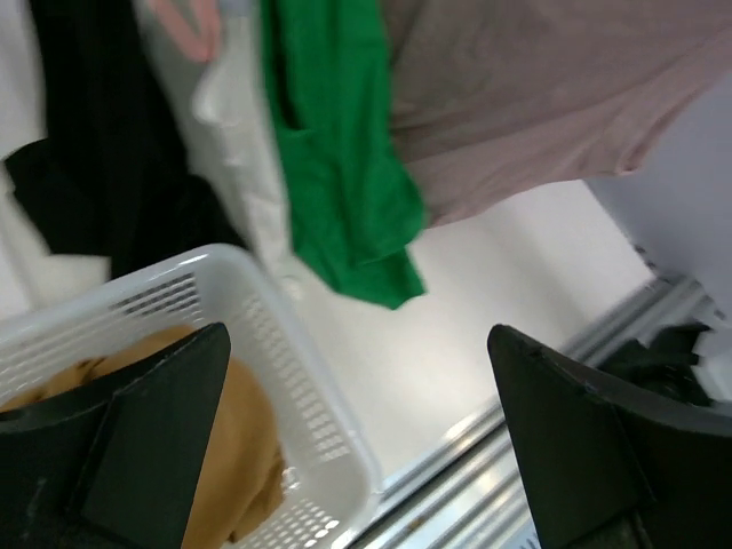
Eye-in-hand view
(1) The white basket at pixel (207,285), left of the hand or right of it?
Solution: left
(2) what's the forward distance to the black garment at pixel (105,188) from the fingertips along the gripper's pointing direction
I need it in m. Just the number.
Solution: 0.214
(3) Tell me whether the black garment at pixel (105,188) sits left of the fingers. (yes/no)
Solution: yes
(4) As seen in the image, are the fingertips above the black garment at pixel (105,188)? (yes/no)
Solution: no
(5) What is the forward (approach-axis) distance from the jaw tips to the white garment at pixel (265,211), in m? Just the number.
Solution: 0.249
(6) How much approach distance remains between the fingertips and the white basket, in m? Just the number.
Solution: 0.176
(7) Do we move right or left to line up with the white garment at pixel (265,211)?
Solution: left
